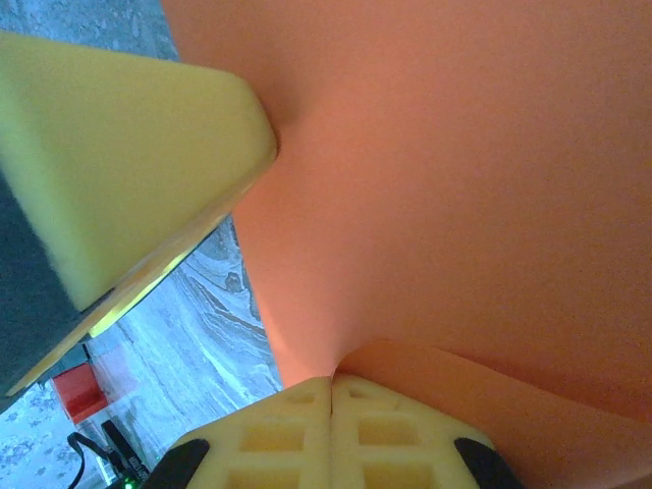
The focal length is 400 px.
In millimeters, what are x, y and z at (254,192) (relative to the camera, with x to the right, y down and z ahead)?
(-17, -12, 93)

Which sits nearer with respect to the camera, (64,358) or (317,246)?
(317,246)

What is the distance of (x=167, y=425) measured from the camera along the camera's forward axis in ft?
0.807

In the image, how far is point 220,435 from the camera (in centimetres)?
6.5

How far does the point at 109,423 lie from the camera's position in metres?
0.436

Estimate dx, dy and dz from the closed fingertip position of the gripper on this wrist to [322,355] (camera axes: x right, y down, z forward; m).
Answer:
(-0.002, -0.009, 0.003)

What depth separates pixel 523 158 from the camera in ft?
0.164

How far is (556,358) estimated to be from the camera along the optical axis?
5.6cm

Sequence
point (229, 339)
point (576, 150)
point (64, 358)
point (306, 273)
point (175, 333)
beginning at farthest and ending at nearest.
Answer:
1. point (64, 358)
2. point (175, 333)
3. point (229, 339)
4. point (306, 273)
5. point (576, 150)

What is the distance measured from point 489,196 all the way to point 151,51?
95 millimetres

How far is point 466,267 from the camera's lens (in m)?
0.061

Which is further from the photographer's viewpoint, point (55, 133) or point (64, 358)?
point (64, 358)

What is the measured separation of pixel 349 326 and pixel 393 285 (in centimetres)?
1.8

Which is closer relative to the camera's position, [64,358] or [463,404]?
[463,404]

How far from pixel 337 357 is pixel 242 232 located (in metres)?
0.039

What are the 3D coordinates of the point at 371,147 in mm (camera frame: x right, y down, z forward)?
(7, -16, 66)

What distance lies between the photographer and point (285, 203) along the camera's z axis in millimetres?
86

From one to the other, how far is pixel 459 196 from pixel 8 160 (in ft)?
0.188

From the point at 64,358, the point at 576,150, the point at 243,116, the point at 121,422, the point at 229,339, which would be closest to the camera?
the point at 576,150

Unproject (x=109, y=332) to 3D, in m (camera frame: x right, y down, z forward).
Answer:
(-0.148, 0.060, 0.268)

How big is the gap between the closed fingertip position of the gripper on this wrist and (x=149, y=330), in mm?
138

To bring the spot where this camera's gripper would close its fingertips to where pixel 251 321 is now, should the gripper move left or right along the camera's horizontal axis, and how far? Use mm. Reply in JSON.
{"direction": "left", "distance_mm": 23}

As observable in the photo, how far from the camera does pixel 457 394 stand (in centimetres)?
6.9

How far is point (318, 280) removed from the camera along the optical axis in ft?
0.287

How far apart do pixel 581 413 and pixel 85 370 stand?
43.8 cm

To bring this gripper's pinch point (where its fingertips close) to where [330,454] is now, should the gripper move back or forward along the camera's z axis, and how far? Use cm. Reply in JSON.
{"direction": "back", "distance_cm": 3.4}
